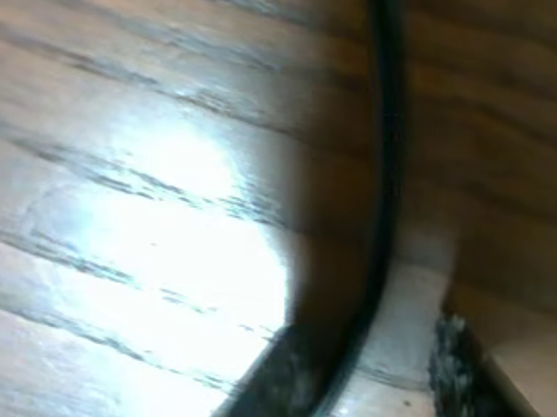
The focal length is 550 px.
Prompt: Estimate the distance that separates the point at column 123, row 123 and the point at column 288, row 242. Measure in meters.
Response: 0.031m

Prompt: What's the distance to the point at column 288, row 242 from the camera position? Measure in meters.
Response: 0.092m

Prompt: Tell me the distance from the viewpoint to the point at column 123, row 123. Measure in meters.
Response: 0.088m

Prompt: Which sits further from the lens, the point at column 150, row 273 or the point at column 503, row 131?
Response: The point at column 150, row 273

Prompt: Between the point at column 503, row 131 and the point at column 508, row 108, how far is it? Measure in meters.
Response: 0.004m

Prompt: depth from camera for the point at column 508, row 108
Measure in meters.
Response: 0.076m

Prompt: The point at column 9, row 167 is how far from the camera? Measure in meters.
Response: 0.094m

